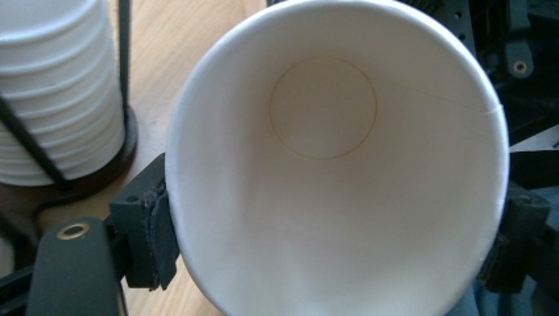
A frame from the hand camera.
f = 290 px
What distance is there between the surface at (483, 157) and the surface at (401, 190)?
Approx. 2.9 cm.

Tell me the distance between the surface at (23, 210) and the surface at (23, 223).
Approx. 0.8 cm.

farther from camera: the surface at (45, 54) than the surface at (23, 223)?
No.

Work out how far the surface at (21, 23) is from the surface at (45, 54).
Approx. 1.4 cm.

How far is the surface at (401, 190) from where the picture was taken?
Approx. 8.9 cm.

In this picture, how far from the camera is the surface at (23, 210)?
Approx. 16.9 cm.

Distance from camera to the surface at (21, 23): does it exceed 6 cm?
Yes.

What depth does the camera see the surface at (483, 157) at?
Approx. 6.4 cm.

